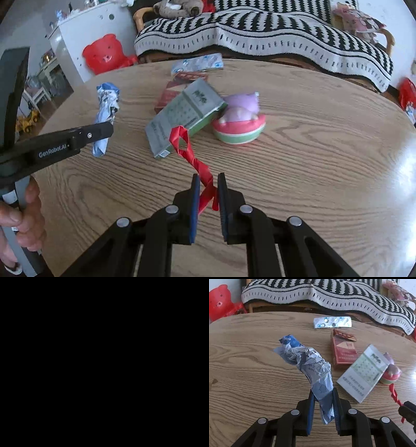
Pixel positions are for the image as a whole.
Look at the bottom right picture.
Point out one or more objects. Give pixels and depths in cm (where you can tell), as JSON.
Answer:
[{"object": "silver pill blister pack", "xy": [332, 322], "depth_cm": 28.2}, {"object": "wooden table", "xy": [234, 365], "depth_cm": 19.1}, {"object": "grey-green calendar box", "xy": [364, 372], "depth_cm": 17.2}, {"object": "red cigarette box", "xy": [344, 351], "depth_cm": 20.5}, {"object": "striped sofa", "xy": [330, 291], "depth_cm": 64.2}, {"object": "red bear stool", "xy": [218, 302]}]

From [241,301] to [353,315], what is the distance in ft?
3.321

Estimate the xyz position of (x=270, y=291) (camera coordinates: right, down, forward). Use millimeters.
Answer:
(-335, -546, 656)

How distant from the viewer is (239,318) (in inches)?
12.21

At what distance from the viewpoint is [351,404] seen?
16.5cm

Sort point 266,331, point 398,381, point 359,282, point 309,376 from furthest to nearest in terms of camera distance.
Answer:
point 359,282 → point 266,331 → point 398,381 → point 309,376

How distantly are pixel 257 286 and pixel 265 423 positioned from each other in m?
0.962

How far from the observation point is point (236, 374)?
179 millimetres

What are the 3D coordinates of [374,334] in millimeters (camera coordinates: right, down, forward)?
(204, -96, 308)

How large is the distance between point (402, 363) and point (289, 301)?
798mm

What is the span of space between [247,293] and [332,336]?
0.919 metres

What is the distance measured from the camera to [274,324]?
0.940 feet

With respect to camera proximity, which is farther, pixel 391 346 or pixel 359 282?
pixel 359 282

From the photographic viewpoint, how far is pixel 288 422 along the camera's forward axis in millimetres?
67

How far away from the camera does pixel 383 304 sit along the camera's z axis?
0.632 metres

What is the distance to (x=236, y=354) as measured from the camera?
0.684 ft

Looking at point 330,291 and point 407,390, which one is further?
point 330,291

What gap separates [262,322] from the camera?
291 millimetres
